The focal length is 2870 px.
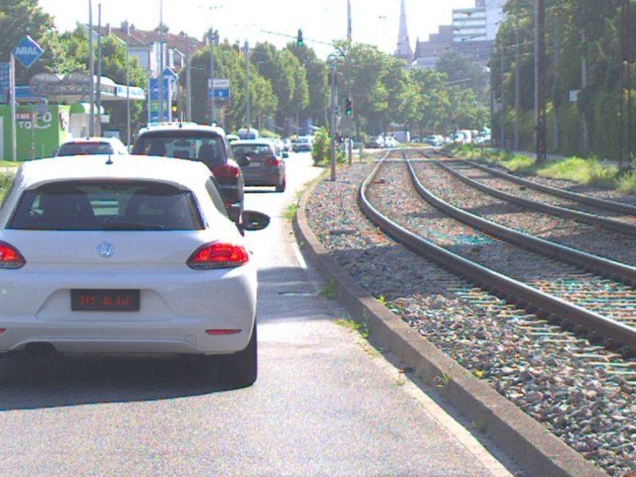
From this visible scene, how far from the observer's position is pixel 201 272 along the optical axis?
1601 cm

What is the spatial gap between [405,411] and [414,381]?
1574mm

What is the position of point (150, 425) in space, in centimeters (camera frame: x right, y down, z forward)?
(-83, 91, 1410)

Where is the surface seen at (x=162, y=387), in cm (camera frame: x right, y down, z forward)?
(-88, 84, 1622)

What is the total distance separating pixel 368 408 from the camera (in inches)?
595

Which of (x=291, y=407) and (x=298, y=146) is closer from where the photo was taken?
(x=291, y=407)

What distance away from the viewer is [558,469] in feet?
40.1

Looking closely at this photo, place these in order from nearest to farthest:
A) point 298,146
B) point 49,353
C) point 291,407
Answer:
point 291,407
point 49,353
point 298,146

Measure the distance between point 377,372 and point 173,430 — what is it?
3.36 metres

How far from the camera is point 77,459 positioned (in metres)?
12.7

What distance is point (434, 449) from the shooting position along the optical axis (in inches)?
516

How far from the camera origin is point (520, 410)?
13756 millimetres

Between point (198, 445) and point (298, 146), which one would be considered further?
point (298, 146)

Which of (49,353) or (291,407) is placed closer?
(291,407)

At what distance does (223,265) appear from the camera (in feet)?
52.9

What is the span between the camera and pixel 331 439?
44.7 feet

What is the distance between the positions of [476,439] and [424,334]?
599cm

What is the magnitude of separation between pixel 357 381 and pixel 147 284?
1.55 m

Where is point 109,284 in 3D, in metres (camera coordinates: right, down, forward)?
(-1.16, 0.26, 15.94)

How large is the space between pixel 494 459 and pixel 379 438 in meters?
1.37

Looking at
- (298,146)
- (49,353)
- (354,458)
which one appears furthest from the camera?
(298,146)

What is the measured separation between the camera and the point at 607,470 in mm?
11278

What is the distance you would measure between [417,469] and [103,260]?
4.00m
